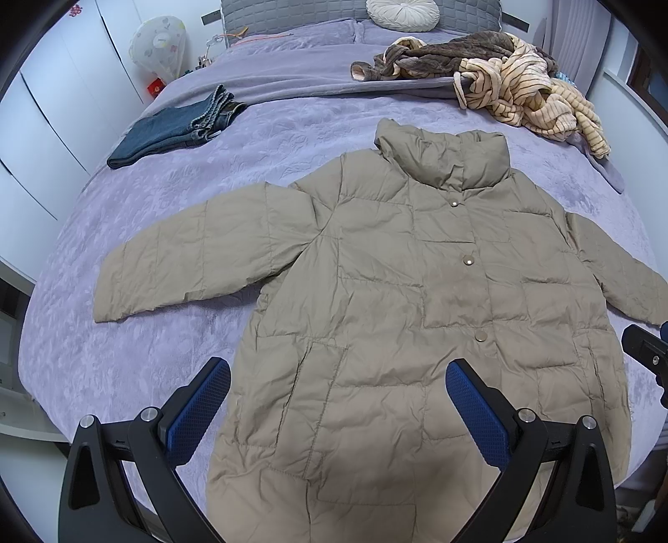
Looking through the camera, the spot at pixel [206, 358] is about 284 millimetres away.
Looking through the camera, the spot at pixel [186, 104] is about 566 millimetres away.
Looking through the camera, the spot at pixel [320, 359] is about 258 millimetres away.
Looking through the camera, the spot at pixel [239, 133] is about 473 millimetres away.
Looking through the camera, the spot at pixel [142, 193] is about 417 millimetres away.
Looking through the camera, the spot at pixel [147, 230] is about 348 millimetres away.
